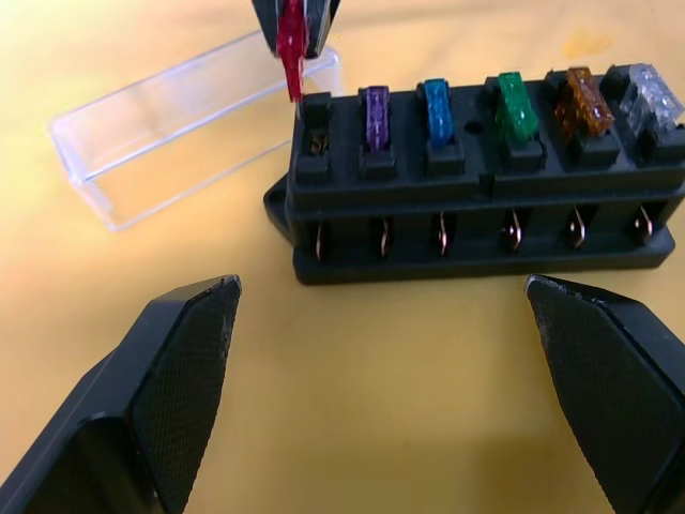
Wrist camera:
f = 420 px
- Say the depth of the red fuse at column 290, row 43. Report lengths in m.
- 0.089m
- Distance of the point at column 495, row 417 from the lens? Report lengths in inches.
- 3.6in
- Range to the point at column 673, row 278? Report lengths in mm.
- 106mm
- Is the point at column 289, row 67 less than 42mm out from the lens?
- No
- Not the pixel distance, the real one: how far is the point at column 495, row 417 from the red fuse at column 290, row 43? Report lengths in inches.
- 3.6in
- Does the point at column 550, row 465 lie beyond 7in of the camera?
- No
